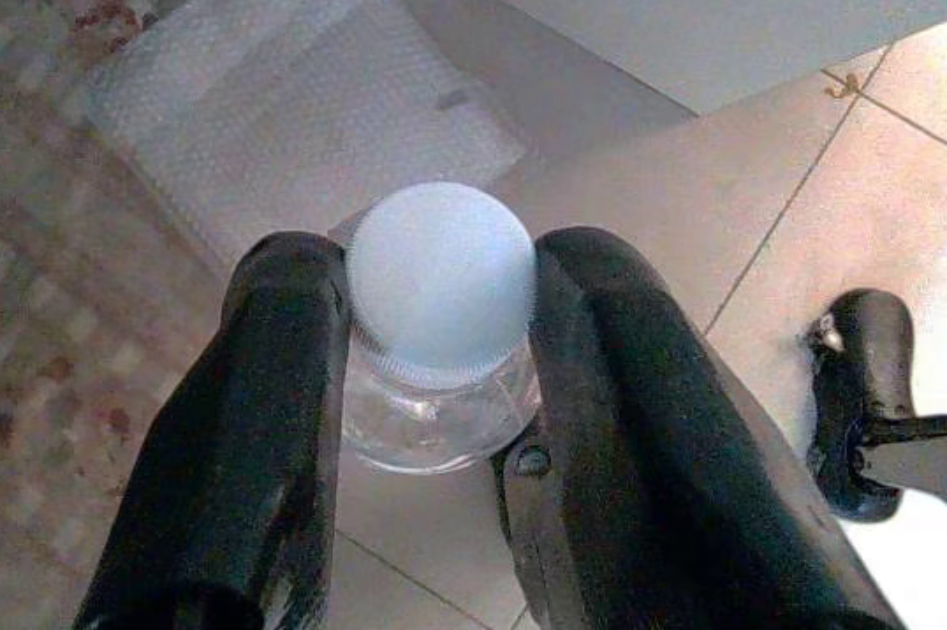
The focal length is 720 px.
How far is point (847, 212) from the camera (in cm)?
62.3
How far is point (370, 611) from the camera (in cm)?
65.3
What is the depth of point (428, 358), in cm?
9.3
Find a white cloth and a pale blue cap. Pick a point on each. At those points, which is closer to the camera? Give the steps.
White cloth: at (294, 97), depth ≈ 64.8 cm
Pale blue cap: at (442, 277), depth ≈ 9.6 cm
Depths: 9.6 < 64.8
Answer: pale blue cap
